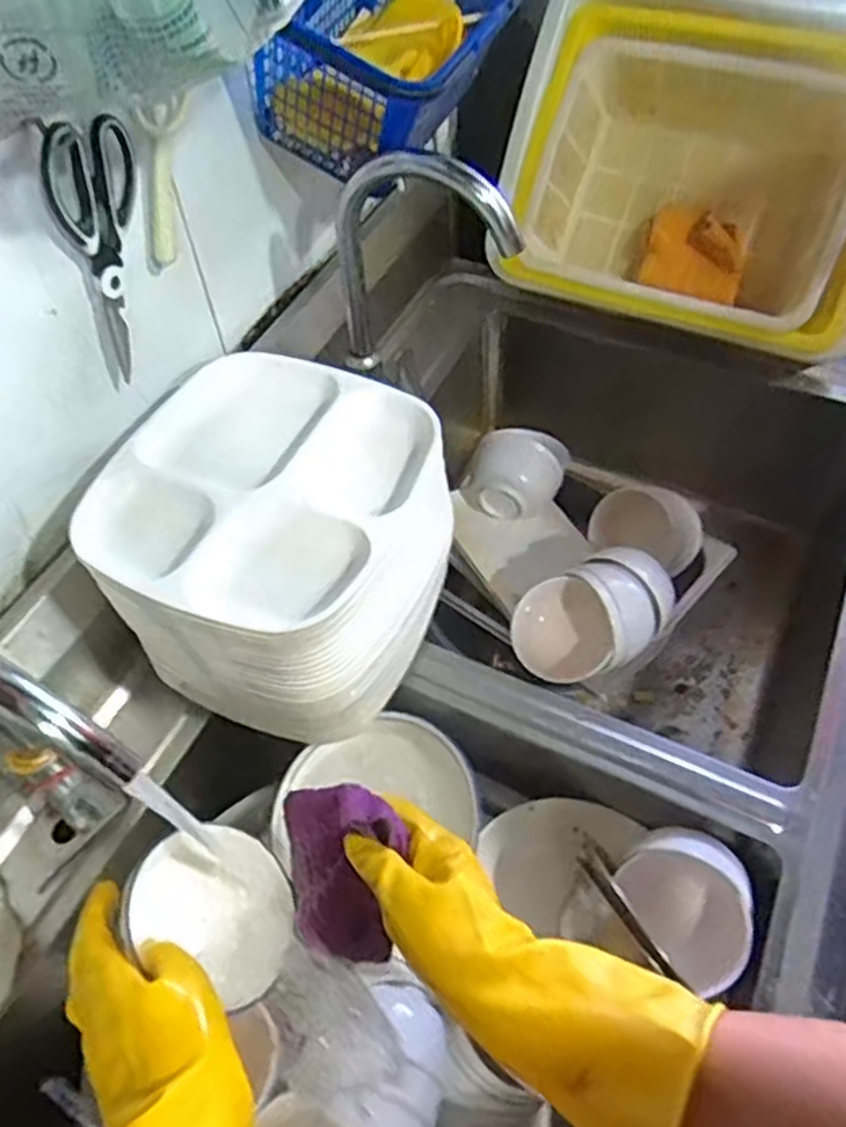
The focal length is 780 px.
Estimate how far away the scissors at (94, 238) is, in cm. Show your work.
Edge pixels: (89, 121), (119, 388)
Real span parallel to the image plane ~ 21.1 cm
Span in pixels = sqrt((119 - 89)**2 + (388 - 121)**2) = 269 px
Depth = focal length * real span / span in pixels = 780 * 21.1 / 269 = 61.2 cm
